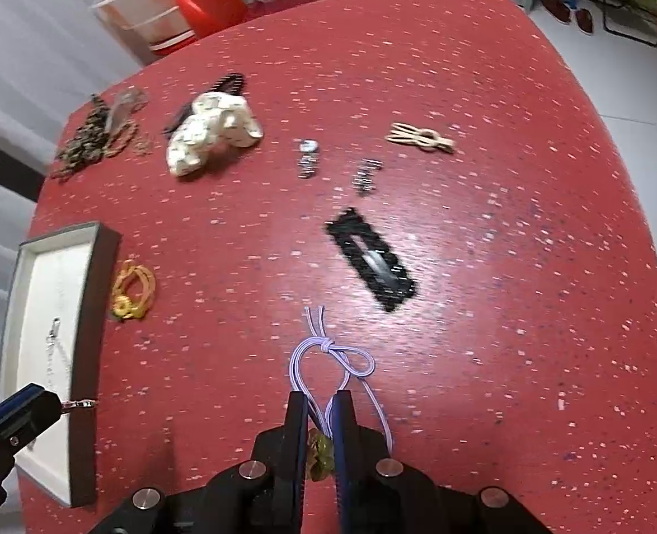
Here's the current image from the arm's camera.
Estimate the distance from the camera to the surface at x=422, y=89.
28.3 cm.
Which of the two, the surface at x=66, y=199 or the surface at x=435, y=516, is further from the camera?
The surface at x=66, y=199.
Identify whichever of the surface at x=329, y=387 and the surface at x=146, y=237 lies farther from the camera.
The surface at x=146, y=237.
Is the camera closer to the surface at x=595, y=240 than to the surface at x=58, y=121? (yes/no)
Yes.
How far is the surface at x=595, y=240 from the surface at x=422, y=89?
19.7 cm.
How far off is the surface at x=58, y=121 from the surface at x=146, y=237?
65.0 cm.
